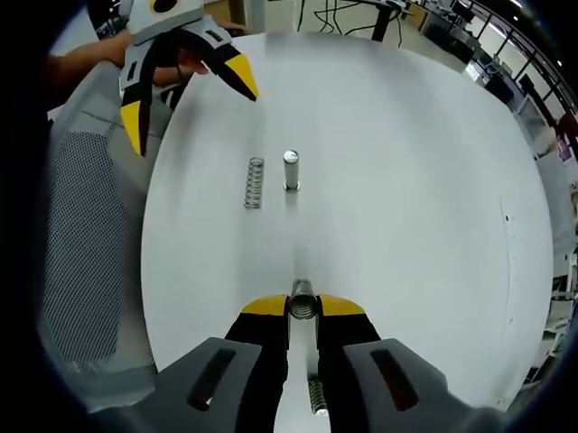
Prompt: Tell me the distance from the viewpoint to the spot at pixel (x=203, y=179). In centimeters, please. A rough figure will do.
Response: Depth: 19 cm.

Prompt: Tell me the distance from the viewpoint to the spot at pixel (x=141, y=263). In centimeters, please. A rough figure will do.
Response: Depth: 17 cm.

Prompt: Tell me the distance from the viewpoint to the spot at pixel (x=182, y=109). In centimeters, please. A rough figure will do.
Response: Depth: 23 cm.

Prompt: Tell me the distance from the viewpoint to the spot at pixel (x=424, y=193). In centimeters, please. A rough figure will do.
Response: Depth: 19 cm.

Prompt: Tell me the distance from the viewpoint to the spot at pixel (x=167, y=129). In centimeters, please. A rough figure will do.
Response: Depth: 22 cm.

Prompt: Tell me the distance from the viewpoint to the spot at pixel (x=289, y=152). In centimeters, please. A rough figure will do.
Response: Depth: 14 cm.

